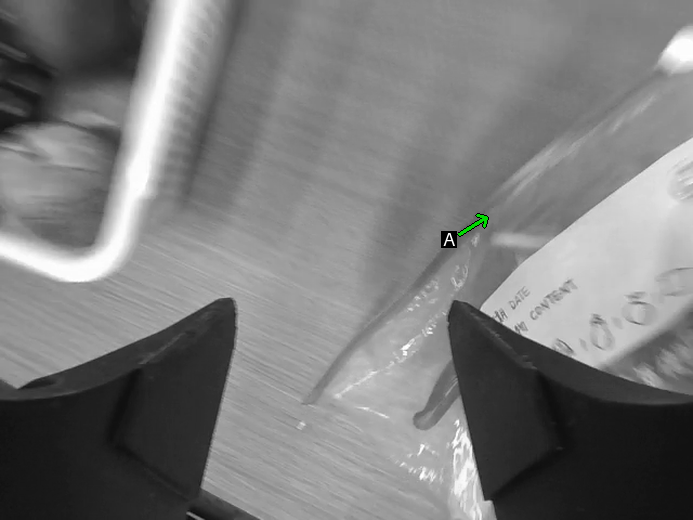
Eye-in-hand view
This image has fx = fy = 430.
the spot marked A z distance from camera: 8.4 inches
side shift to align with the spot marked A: Right: 2.8 inches
